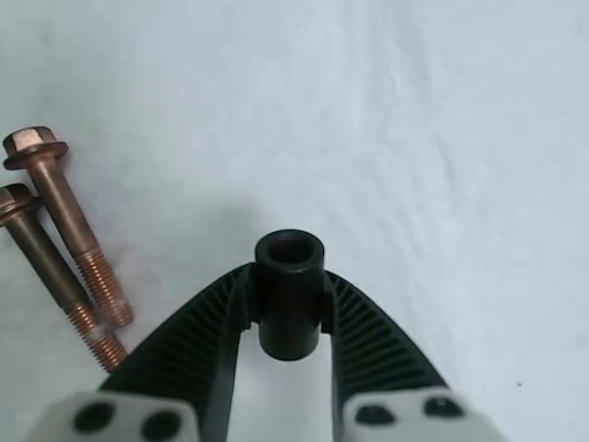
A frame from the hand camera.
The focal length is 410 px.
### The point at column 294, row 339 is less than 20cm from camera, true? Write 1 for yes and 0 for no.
1

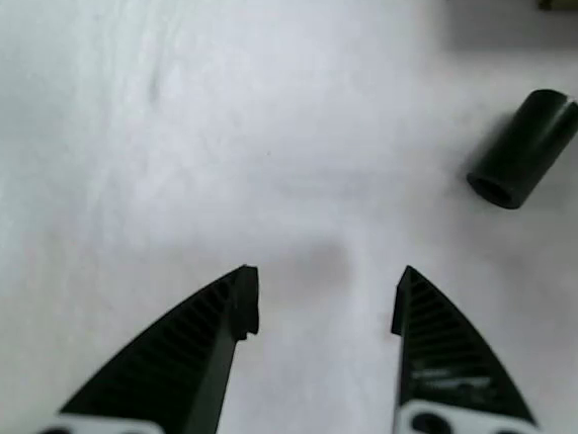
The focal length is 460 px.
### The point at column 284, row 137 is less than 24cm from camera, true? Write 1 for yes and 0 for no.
1

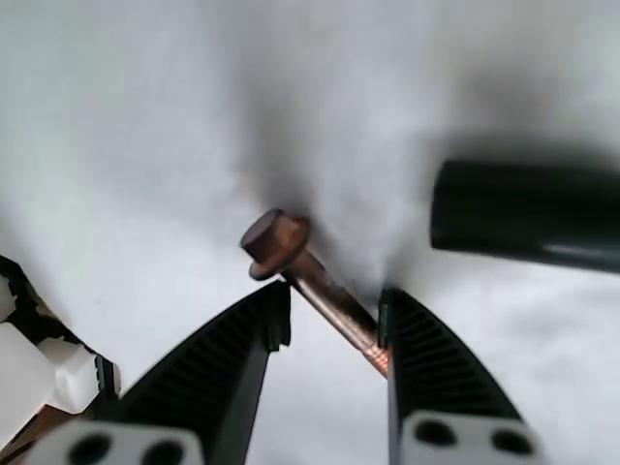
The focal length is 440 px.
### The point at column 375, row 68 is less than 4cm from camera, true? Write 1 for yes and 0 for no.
0

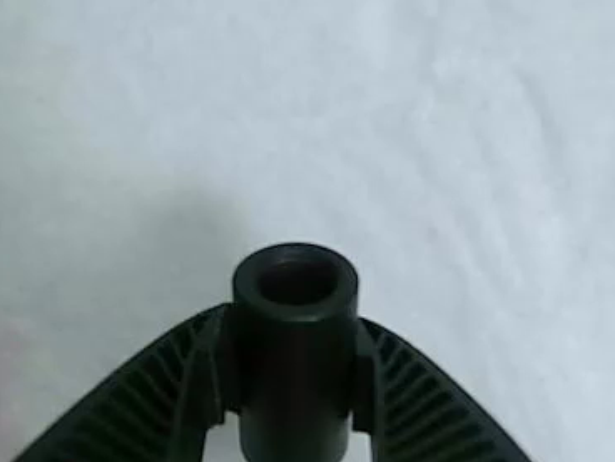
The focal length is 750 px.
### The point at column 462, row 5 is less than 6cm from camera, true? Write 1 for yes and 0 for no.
0

